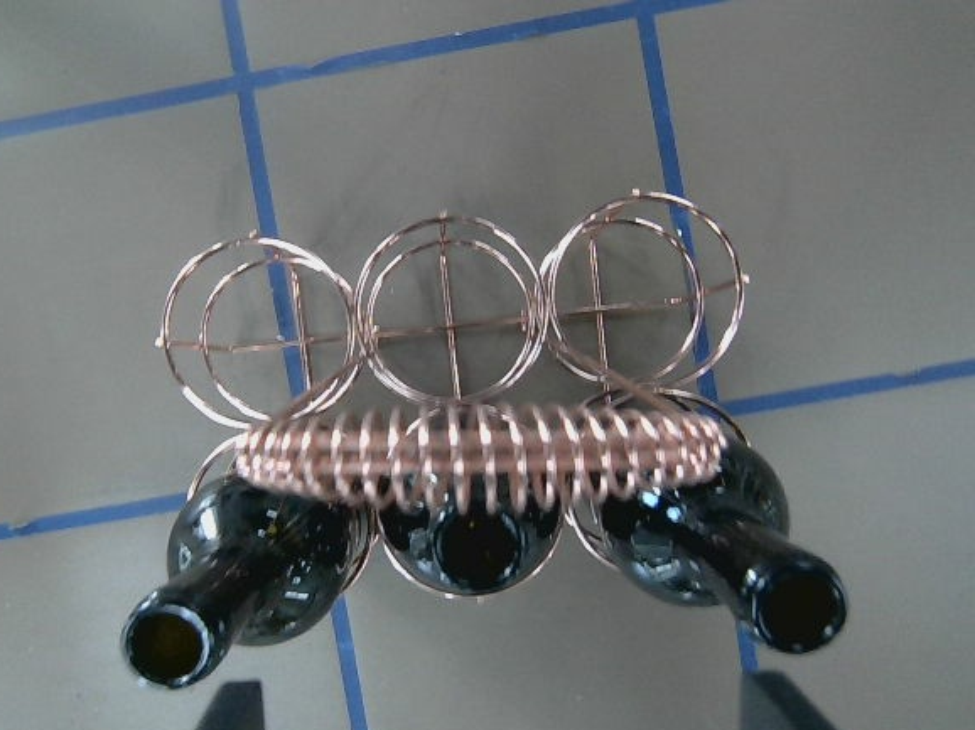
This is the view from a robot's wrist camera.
**Question:** need the TCP aimed at the braided handle at pixel <476, 454>, camera frame up or down?
**Answer:** up

**Question:** How big is the sideways gap from the hand to the braided handle at pixel <476, 454>, and which way, in cm?
**Answer:** 0.5 cm to the left

**Question:** Advance the TCP 70 cm along its approach direction: would it remain short of the wine basket at pixel <444, 329>? Return a boolean.
**Answer:** false

**Question:** How far up or down in the gripper frame must the TCP shift to be aligned with the wine basket at pixel <444, 329>, in cm?
**Answer:** 7.4 cm up

